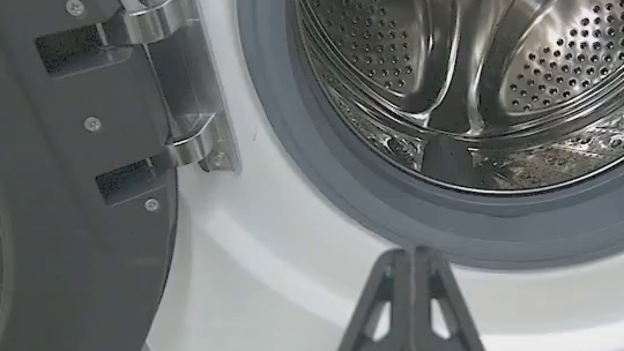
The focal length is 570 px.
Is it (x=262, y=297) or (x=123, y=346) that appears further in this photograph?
(x=262, y=297)

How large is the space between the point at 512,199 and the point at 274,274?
0.202 m

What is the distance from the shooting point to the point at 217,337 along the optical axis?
47.5 cm

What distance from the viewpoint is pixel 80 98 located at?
313 millimetres

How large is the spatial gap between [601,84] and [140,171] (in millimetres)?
546

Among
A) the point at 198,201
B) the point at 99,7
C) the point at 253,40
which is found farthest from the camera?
the point at 198,201

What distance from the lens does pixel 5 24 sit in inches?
11.26

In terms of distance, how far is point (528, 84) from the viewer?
2.183 feet

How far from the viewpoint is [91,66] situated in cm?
31.2

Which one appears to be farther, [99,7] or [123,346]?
[123,346]

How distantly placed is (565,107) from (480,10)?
6.08 inches

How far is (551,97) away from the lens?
65.7cm

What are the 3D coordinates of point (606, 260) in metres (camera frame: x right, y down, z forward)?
(0.212, 0.061, 0.380)

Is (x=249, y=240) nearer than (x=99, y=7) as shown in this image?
No

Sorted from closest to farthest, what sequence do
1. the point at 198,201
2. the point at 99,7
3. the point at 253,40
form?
the point at 99,7 < the point at 253,40 < the point at 198,201

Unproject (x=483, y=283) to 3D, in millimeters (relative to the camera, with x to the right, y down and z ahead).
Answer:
(128, 83, 413)

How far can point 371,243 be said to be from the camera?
418 mm

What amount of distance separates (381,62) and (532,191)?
0.327 meters

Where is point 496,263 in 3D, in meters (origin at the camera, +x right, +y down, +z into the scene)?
(0.134, 0.066, 0.402)

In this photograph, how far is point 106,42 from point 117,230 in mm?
103

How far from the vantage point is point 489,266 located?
404 millimetres

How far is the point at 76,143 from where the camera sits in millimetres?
319

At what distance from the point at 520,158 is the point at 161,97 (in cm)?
42.5
